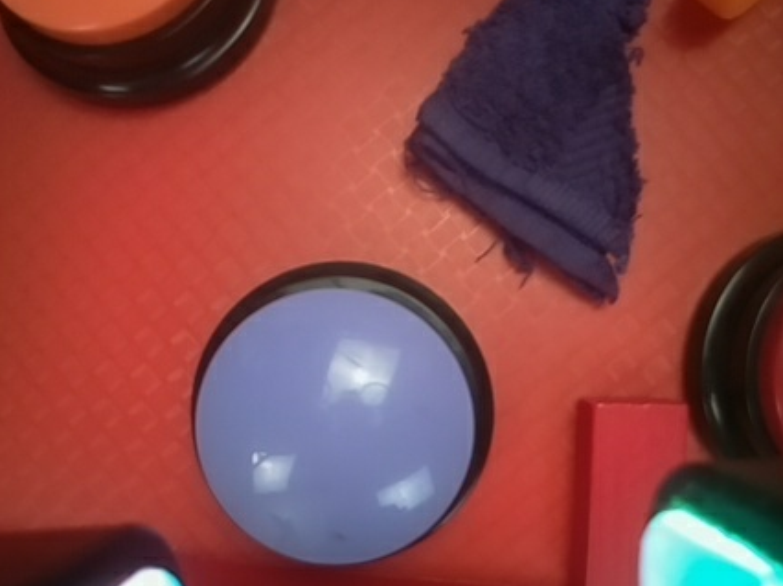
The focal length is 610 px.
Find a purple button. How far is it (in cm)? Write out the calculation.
Position in the image: (342, 416)
Opposite edges: (341, 263), (341, 564)
Span in pixels = 564 − 263 = 301 px
True span ≈ 7.8 cm
Distance = focal length × true span ÷ span in pixels = 610 × 7.8 ÷ 301 = 15.8 cm
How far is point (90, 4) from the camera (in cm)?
14.7
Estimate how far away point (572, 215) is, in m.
0.166
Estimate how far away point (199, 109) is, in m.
0.180
